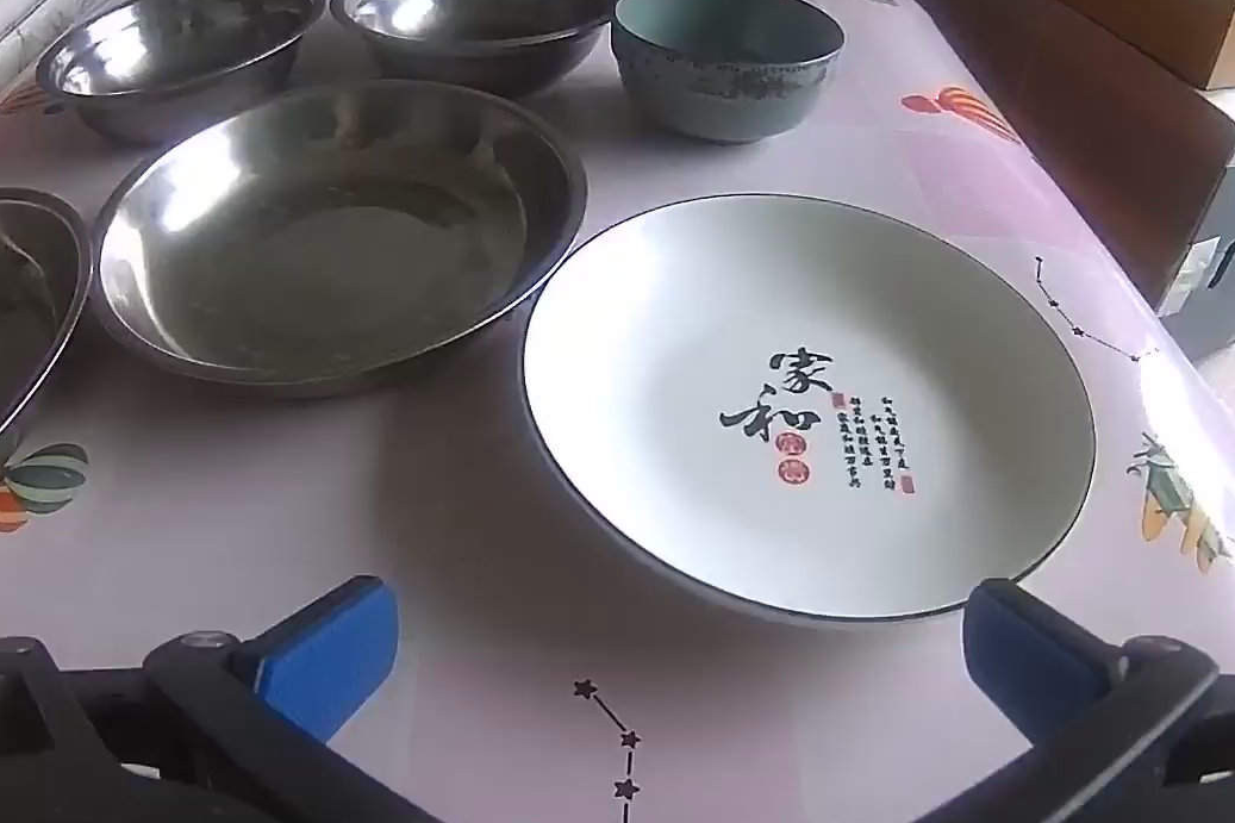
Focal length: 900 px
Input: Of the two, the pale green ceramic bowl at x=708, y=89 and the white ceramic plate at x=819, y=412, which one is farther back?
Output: the pale green ceramic bowl
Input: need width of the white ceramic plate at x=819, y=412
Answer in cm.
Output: 18.1 centimetres
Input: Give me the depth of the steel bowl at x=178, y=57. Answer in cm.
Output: 43.6 centimetres
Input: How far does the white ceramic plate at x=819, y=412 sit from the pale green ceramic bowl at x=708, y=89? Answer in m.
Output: 0.172 metres
